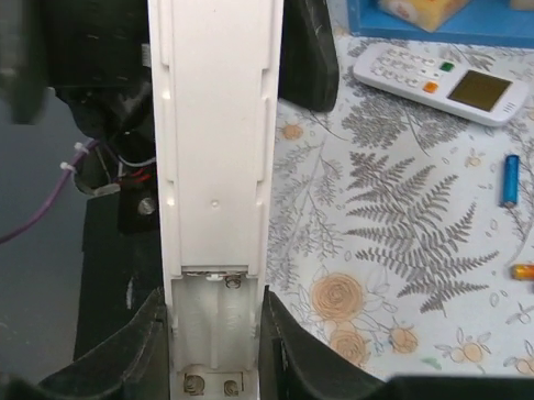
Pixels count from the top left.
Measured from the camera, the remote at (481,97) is 0.349 m away.
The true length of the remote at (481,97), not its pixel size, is 0.143 m.
